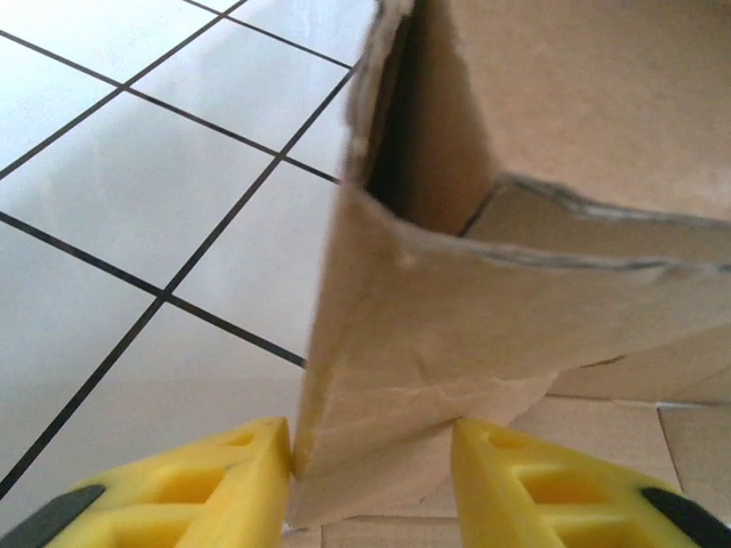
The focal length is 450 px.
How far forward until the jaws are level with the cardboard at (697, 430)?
About 7.8 centimetres along the axis.

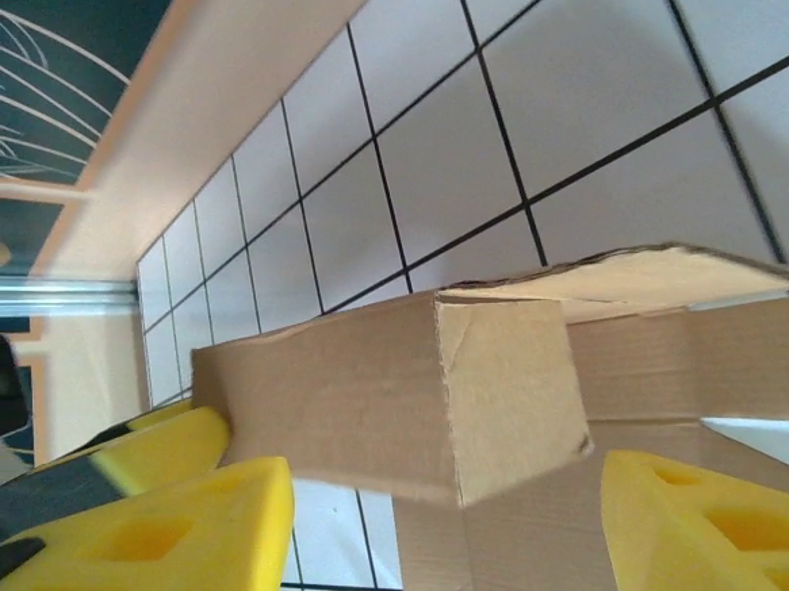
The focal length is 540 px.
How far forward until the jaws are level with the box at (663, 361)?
About 12.8 centimetres along the axis.

